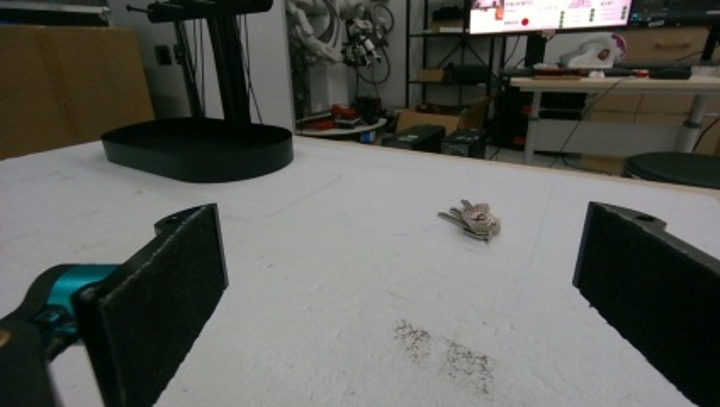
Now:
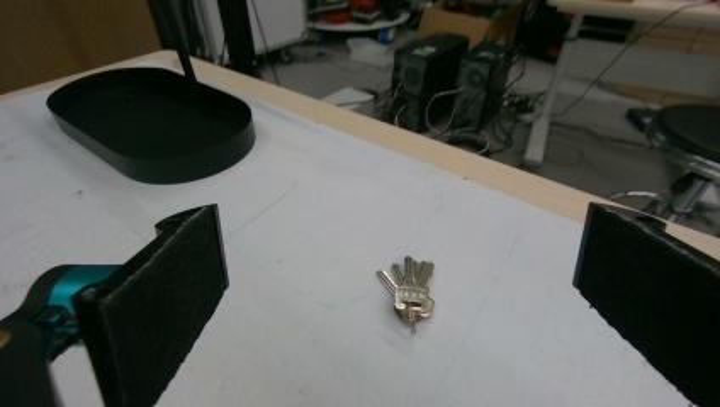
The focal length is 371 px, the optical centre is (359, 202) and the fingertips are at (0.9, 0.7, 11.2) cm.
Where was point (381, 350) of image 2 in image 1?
[463, 254]
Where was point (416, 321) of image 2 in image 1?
[487, 236]
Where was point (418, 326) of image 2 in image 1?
[490, 239]
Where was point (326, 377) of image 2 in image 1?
[419, 273]
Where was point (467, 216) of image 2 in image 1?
[503, 180]
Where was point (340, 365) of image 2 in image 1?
[429, 265]
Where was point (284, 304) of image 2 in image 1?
[359, 237]
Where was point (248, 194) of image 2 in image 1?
[299, 183]
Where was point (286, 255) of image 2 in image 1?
[349, 211]
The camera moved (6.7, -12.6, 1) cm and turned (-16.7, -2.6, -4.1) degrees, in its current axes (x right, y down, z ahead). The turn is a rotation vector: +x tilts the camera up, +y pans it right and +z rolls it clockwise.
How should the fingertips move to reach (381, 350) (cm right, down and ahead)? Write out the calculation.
Same point in image 1: (463, 254)
Lens distortion: small
With the camera's turn undone = (463, 254) rotated by (16.7, 2.6, 4.1) degrees = (481, 153)
Shift in y = 153 - 350 = -197 px
Pixels from centre = 153 - 202 = -49 px
Depth = (focal length * move down - pixels from centre * move ahead) / shift = (371 * (-12.6) - (-49) * 1) / (-197) = (-4674.6 - (-49)) / (-197) = -4625.6 / (-197) = 23.5 cm
Right of the camera = (x - centre x) * depth / focal length = (381 - 359) * 23.5 / 371 = 1.4 cm
Down from the camera = (y - centre y) * depth / focal length = (350 - 202) * 23.5 / 371 = 9.4 cm
From the fingertips = (right, down, depth) - fingertips = (1.4, 9.4, 23.5) - (0.9, 0.7, 11.2) = (0.5, 8.7, 12.3) cm
Between the fingers? no
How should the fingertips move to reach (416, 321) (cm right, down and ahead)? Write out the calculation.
Same point in image 1: (487, 236)
Lens distortion: small
With the camera's turn undone = (487, 236) rotated by (16.7, 2.6, 4.1) degrees = (509, 137)
Shift in y = 137 - 321 = -184 px
Pixels from centre = 137 - 202 = -65 px
Depth = (focal length * move down - pixels from centre * move ahead) / shift = (371 * (-12.6) - (-65) * 1) / (-184) = (-4674.6 - (-65)) / (-184) = -4609.6 / (-184) = 25.1 cm
Right of the camera = (x - centre x) * depth / focal length = (416 - 359) * 25.1 / 371 = 3.9 cm
Down from the camera = (y - centre y) * depth / focal length = (321 - 202) * 25.1 / 371 = 8.1 cm
From the fingertips = (right, down, depth) - fingertips = (3.9, 8.1, 25.1) - (0.9, 0.7, 11.2) = (3.0, 7.4, 13.9) cm
Between the fingers? no
